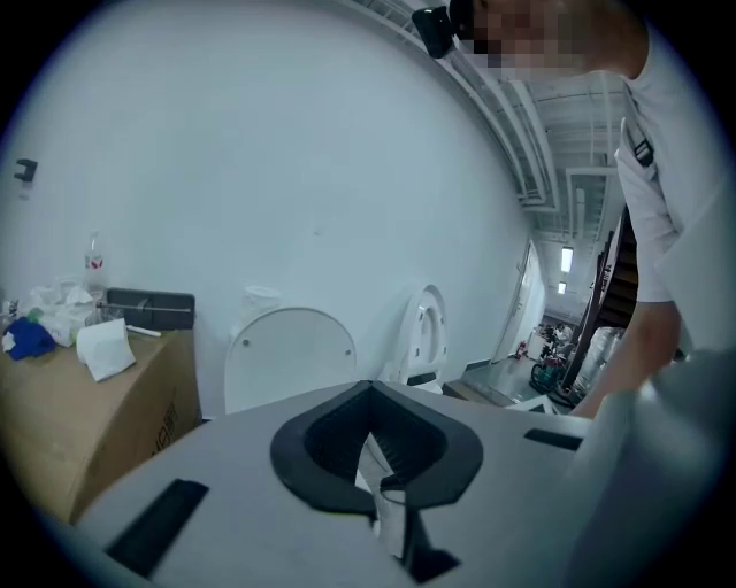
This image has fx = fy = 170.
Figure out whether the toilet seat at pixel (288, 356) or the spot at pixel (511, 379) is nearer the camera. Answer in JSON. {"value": "toilet seat at pixel (288, 356)"}
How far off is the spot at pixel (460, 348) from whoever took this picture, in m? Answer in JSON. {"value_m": 1.526}
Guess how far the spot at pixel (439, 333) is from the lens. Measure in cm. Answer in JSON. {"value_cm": 99.6}
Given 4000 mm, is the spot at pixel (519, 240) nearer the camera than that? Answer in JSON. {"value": true}
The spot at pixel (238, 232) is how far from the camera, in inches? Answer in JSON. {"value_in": 19.9}
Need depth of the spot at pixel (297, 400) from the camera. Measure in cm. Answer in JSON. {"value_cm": 8.1}
